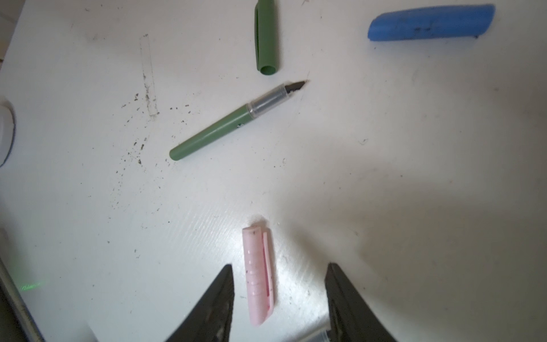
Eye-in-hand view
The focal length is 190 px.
**Question:** If you rotated this photo by 180 degrees, would the green pen at (259, 106) be the lower of the two, compared with the pale pink tube-shaped pen cap at (255, 238)?
**Answer:** Yes

**Question:** Measuring in pixels up from the bottom edge of the photo, is the pale pink tube-shaped pen cap at (255, 238) at a lesser height than the green cap at (266, 23)?
**Answer:** Yes

